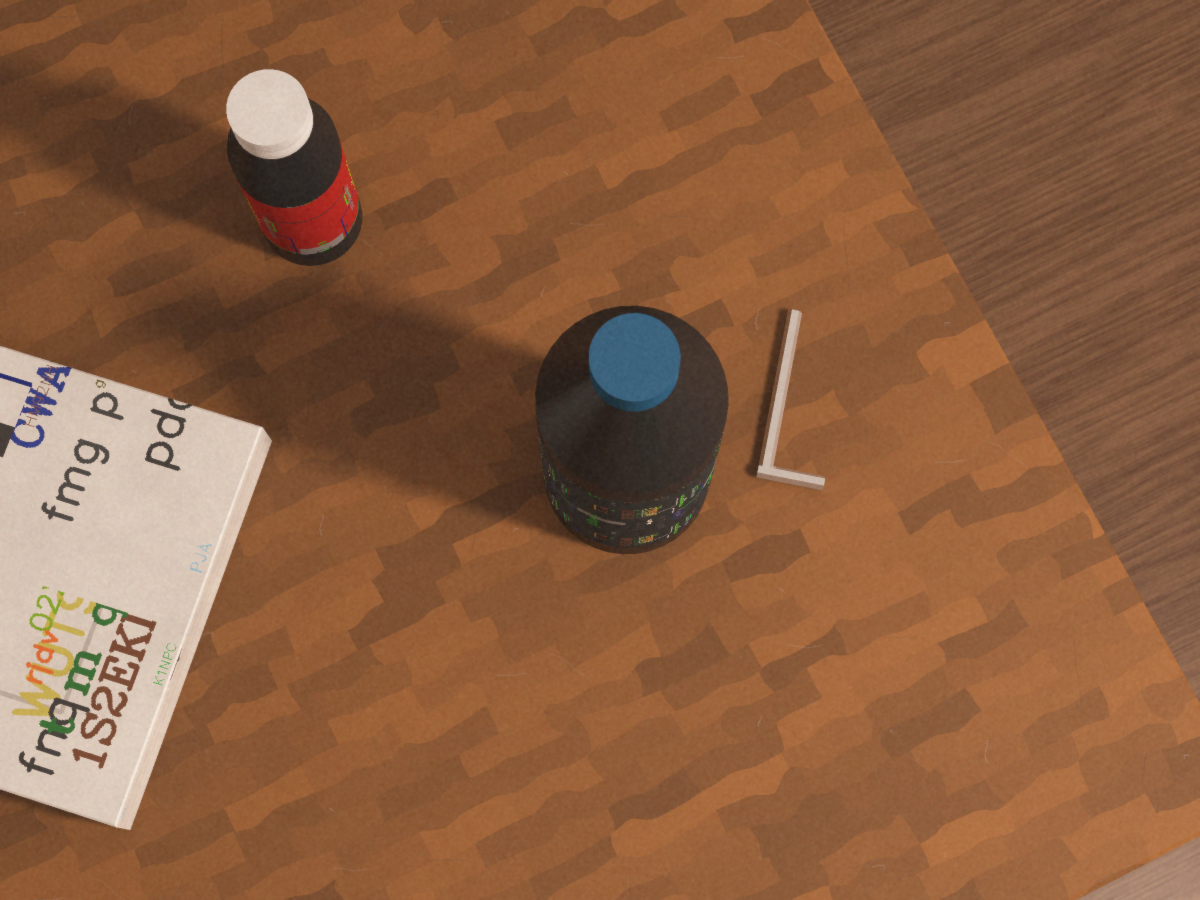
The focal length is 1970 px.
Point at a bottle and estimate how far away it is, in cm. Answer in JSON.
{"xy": [629, 427], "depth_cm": 66.5}
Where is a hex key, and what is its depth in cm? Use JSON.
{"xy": [778, 411], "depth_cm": 81.1}
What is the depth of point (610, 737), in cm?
78.5
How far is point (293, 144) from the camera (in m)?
0.726
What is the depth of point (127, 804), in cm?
75.9
